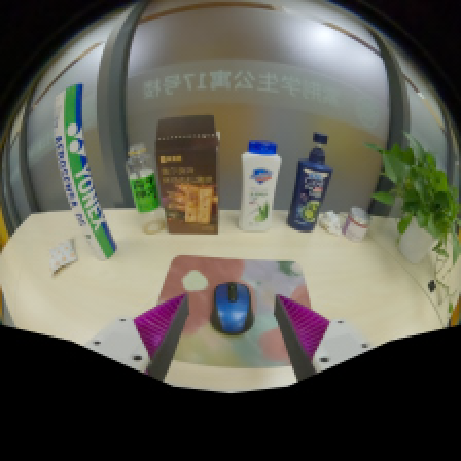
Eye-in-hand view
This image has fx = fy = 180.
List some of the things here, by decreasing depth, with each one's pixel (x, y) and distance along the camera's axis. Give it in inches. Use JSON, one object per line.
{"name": "crumpled white tissue", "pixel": [330, 221], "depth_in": 16.6}
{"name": "small white jar", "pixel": [357, 223], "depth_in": 14.6}
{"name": "dark blue pump bottle", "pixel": [313, 178], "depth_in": 13.4}
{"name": "white bottle with blue cap", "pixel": [262, 163], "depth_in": 12.7}
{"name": "brown cardboard box", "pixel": [186, 147], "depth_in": 11.4}
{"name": "blue computer mouse", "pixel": [231, 313], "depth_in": 8.9}
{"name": "colorful mouse pad", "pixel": [262, 346], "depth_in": 8.4}

